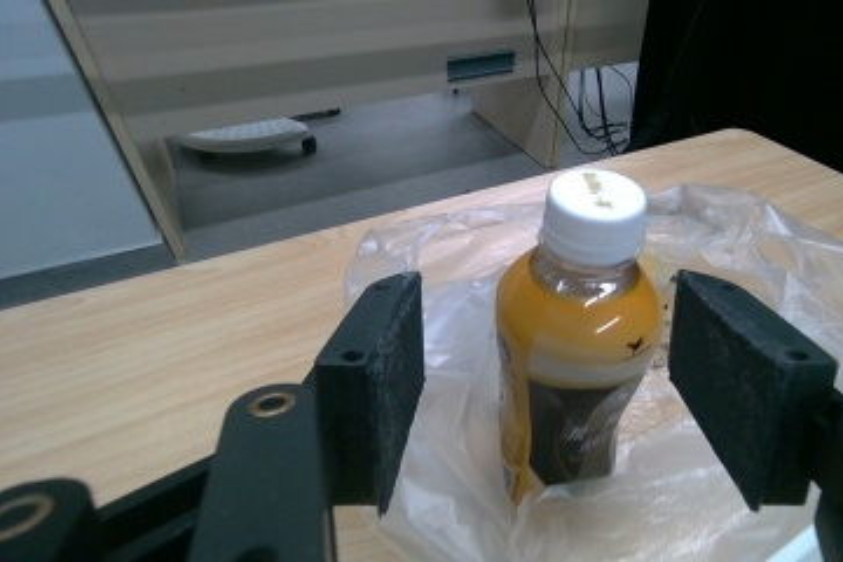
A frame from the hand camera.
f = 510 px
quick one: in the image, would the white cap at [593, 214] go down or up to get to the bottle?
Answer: down
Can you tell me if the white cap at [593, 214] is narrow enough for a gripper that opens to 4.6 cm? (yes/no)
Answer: yes
